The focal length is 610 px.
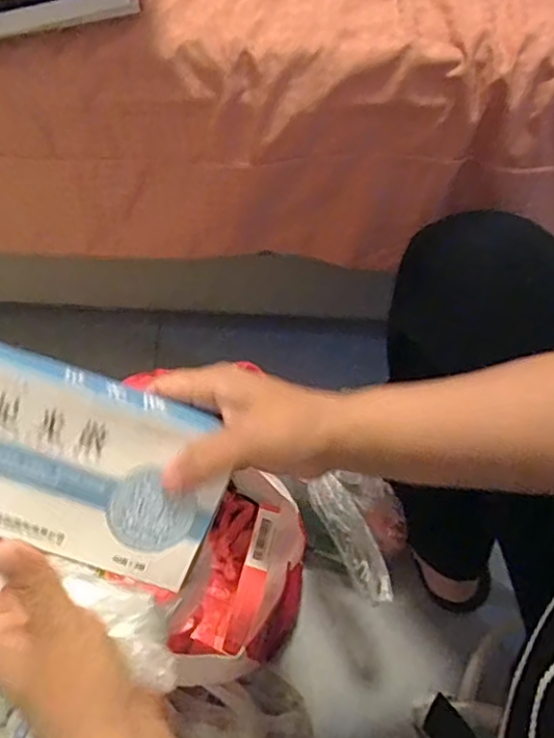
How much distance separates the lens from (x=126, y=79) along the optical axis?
485 millimetres

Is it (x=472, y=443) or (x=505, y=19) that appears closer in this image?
(x=472, y=443)

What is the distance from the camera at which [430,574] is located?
0.743 m

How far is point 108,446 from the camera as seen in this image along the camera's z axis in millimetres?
332

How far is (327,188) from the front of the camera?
567mm

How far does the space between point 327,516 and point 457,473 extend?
0.869 feet

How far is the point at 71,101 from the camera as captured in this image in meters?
0.495

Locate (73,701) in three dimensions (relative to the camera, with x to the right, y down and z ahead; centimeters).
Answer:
(-9.2, 14.7, 28.0)

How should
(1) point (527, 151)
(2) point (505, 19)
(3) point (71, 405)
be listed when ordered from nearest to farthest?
(3) point (71, 405) → (2) point (505, 19) → (1) point (527, 151)

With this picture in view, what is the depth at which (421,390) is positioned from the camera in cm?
36.7

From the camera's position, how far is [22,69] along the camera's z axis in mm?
471

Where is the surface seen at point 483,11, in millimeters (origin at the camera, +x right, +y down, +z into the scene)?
(166, -292, 487)

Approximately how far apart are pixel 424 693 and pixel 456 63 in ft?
2.143

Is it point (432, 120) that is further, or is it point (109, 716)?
point (432, 120)

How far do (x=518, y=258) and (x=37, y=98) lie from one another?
1.375ft

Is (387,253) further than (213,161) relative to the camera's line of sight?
Yes

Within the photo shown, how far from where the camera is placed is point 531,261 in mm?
496

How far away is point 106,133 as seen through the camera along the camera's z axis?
52.1cm

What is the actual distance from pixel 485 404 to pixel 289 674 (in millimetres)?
472

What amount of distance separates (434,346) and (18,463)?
0.349 m

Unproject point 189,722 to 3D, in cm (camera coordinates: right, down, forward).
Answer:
(-8.8, 33.8, 61.4)

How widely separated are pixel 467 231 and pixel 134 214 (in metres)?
0.316

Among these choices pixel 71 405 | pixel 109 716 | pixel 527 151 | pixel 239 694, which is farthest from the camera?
pixel 239 694
